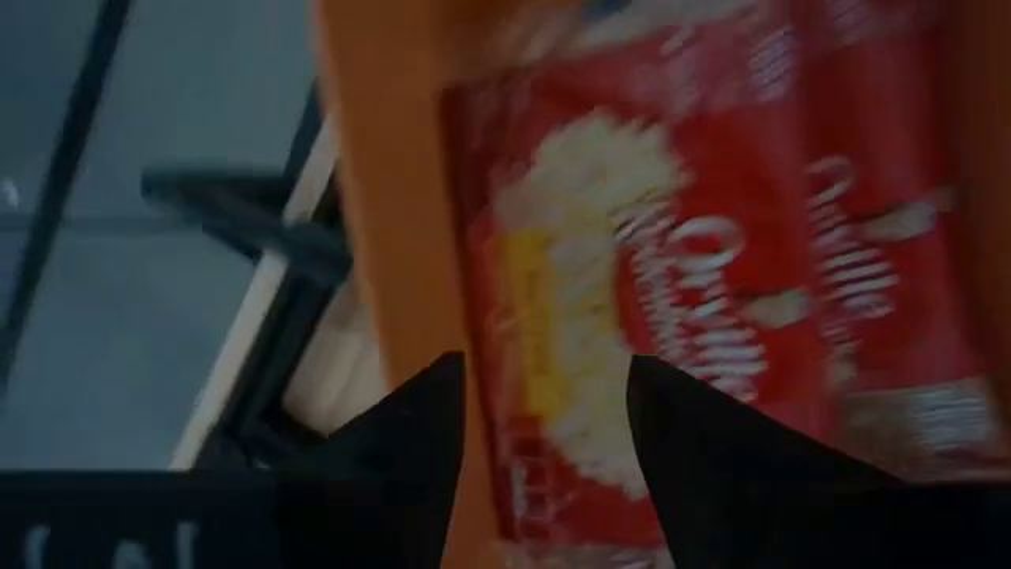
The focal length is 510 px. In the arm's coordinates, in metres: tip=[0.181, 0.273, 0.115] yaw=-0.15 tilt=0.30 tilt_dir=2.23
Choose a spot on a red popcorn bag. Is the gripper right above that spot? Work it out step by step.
Red popcorn bag: at (921, 427)
Going straight down, the gripper lands at: (580, 325)
Offset right in the picture ≈ 0.097 m
Offset up in the picture ≈ -0.025 m
Picture right, in the arm's axes = (cos(yaw), sin(yaw)) = (cos(-0.15), sin(-0.15)) = (0.989, -0.149)
Picture up, in the arm's axes = (-sin(yaw), cos(yaw)) = (0.149, 0.989)
Move = offset right × picture right + offset up × picture up = 0.097 × (0.989, -0.149) + (-0.025) × (0.149, 0.989) = (0.092, -0.039) m
Goal = tip + move = (0.181, 0.273) + (0.092, -0.039) = (0.273, 0.234) m
Distance to move = √(0.092² + (-0.039)²) = 0.100 m
Lined up (within 0.02 m)? 0.100 ≥ 0.02, so no
